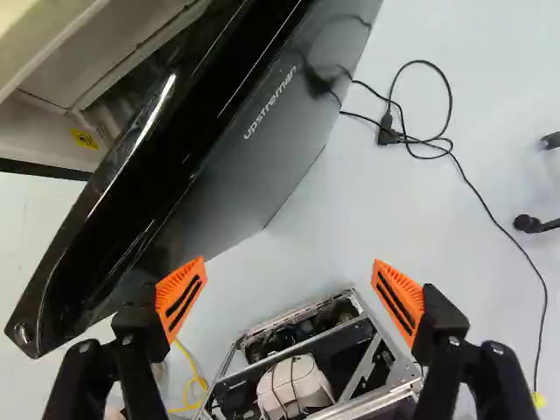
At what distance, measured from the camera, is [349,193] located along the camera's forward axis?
0.900 metres

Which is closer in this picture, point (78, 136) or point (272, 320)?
point (78, 136)

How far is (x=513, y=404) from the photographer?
0.075 meters

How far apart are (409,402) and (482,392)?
17.14 inches

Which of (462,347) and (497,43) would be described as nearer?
(462,347)

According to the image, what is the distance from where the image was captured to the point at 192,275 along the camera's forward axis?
0.156 meters

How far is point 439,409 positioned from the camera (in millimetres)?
76

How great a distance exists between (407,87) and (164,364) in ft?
5.450

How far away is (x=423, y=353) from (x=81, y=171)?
0.396m

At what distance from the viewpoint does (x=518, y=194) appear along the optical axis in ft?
2.841

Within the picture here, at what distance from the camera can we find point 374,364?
45.3cm

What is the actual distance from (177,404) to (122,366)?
1.292 meters

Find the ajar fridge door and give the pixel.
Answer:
(261,167)

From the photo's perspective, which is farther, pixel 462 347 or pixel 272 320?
pixel 272 320

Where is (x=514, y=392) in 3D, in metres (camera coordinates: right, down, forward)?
(0.092, 0.070, 0.079)

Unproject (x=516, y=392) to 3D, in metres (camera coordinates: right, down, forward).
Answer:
(0.093, 0.071, 0.079)

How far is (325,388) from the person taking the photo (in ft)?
1.637

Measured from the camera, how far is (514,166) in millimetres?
860
